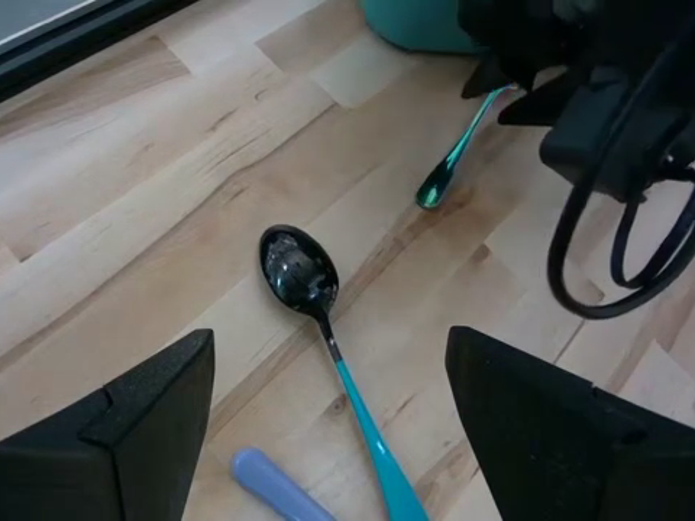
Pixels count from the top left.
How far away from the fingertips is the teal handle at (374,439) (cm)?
17.4 centimeters
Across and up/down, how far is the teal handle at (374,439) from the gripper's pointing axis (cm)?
right: 3.7 centimeters, then down: 12.4 centimeters
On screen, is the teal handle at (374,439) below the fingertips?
yes
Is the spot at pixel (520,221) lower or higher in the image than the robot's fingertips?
higher
